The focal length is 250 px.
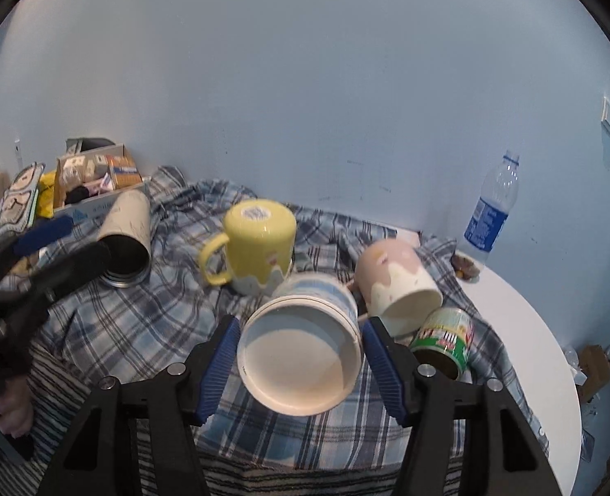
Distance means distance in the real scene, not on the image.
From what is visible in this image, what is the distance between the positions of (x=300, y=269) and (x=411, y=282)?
0.153m

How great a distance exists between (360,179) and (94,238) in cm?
47.7

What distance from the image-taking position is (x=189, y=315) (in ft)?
0.823

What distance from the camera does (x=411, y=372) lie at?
0.073 meters

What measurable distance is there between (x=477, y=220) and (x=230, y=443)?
443 mm

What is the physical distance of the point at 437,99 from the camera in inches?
13.76

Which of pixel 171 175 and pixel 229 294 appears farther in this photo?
pixel 171 175

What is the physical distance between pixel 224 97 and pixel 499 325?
0.629 metres

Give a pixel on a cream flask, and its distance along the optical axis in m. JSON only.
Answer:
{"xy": [128, 244], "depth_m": 0.274}

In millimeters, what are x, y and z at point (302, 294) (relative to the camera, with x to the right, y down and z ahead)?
(-1, 20, 110)

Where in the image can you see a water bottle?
(492,211)

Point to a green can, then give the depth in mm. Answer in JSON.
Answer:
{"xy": [447, 342], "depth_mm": 191}

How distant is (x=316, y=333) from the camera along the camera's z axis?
107mm

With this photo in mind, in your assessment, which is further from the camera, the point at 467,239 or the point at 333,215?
the point at 333,215

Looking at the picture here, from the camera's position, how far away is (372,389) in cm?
21.1

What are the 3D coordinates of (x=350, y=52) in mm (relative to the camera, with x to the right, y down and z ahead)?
(80, -335, 331)

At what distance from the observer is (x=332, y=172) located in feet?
1.523

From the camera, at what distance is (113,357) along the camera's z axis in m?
0.184

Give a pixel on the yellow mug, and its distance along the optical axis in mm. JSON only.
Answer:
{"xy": [255, 244], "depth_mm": 254}

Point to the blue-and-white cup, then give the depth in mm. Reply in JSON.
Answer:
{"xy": [304, 342], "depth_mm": 107}

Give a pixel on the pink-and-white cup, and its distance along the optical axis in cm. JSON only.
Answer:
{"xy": [398, 285], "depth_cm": 23.4}

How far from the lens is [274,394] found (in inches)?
4.15

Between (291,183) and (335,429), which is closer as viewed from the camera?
(335,429)
